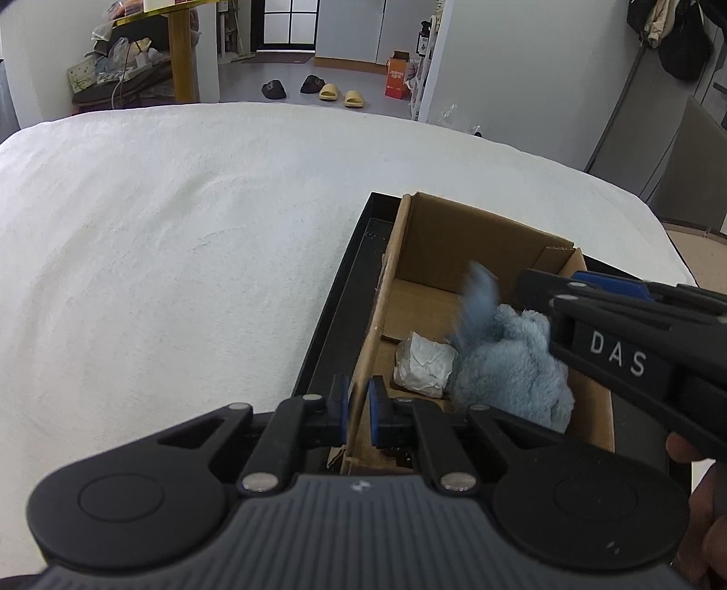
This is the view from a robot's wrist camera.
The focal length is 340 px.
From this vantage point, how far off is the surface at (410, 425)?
0.09 meters.
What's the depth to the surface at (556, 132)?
1.28 meters.
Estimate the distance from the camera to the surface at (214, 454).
0.07 meters.
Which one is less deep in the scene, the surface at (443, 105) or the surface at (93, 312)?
The surface at (93, 312).
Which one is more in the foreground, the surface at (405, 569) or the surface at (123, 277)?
The surface at (405, 569).
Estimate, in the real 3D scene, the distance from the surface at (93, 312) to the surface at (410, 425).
0.33 meters.
